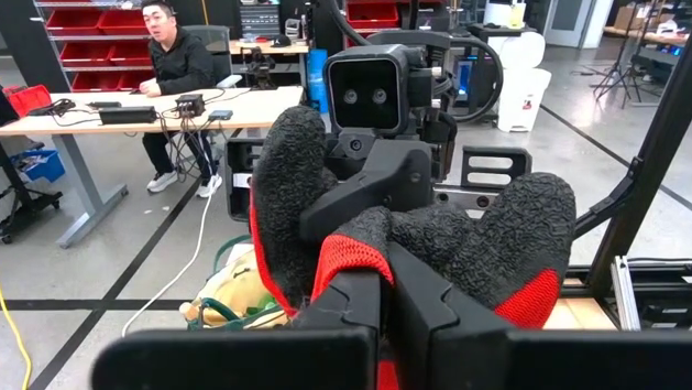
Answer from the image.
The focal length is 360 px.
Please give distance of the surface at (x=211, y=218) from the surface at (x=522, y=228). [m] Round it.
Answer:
They're about 2.60 m apart.
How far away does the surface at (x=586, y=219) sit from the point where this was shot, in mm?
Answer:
Somewhere near 601 mm.
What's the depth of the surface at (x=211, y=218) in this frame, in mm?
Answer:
It's about 2498 mm away.
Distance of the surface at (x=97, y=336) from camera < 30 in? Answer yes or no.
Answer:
no
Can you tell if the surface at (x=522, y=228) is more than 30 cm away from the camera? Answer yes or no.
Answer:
no
